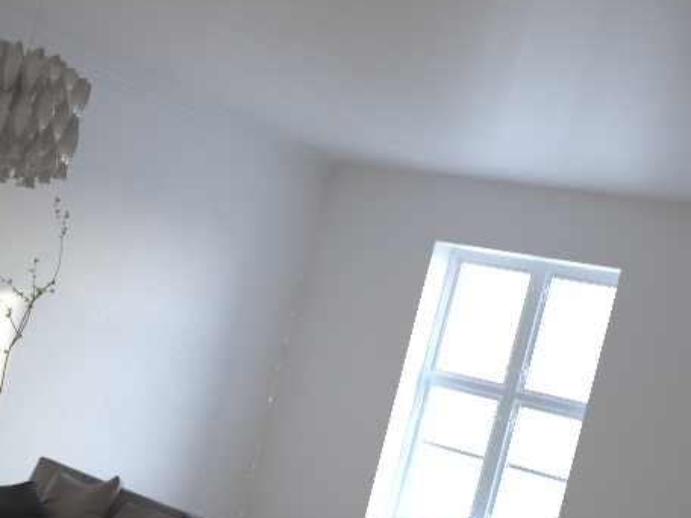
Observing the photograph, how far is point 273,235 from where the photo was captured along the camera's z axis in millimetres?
8307

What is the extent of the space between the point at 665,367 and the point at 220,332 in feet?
8.57

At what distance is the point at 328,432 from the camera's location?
8.17 meters

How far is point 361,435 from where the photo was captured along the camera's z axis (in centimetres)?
802

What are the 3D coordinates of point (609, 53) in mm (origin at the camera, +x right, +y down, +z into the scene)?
(918, -711, 4843)

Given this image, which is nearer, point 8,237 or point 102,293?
point 8,237

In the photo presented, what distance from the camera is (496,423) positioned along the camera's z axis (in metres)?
7.75

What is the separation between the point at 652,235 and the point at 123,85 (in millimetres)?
2903

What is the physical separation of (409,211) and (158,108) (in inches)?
66.9

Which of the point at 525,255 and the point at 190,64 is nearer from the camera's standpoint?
the point at 190,64

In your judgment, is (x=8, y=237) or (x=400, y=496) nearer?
(x=8, y=237)

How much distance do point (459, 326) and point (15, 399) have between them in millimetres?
2706

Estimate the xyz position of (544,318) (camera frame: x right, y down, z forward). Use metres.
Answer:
(1.13, 0.35, 7.77)

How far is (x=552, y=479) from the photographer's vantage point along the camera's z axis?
7.50m

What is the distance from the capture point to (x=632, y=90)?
5.24 metres

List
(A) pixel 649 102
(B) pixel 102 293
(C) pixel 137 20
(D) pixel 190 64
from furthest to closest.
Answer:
(B) pixel 102 293, (D) pixel 190 64, (C) pixel 137 20, (A) pixel 649 102

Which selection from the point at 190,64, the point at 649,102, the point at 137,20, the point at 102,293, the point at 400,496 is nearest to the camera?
the point at 649,102

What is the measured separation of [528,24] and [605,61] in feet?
1.24

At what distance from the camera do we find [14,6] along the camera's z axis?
6.37m

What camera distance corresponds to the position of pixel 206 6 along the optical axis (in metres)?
5.52

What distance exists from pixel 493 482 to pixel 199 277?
6.79 feet

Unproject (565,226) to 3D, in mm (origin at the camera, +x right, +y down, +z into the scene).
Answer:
(1210, -173, 7547)

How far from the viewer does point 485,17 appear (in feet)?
15.6
